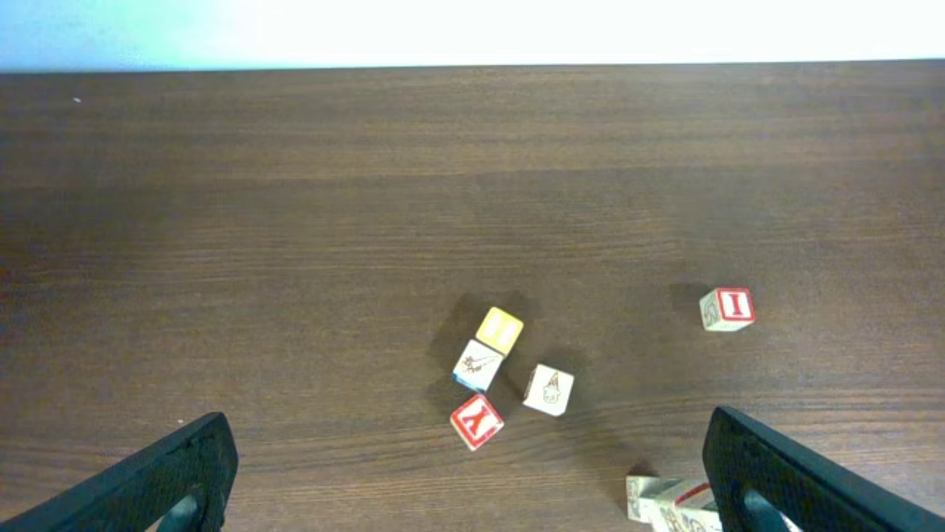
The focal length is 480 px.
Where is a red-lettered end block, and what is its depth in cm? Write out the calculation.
Pixel: (477, 421)
Edges: (459, 435), (494, 408)
Size in pixels = sqrt((494 - 459)**2 + (435 - 408)**2) = 44 px
True size ~ 3.3 cm
Depth = focal length * true size / size in pixels = 480 * 3.3 / 44 = 36.0 cm
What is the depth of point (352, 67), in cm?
53.7
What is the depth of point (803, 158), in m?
0.519
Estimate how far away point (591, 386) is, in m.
0.408
